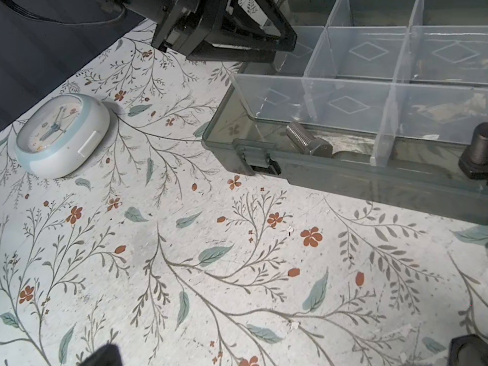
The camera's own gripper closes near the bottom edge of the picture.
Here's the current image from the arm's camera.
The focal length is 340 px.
| lateral gap from the fingertips to the white round clock at x=62, y=132 (centimeters; positive means right) | -25.5 |
| side shift to align with the silver screw at x=313, y=145 (centimeters; count right as positive) | +1.5 |
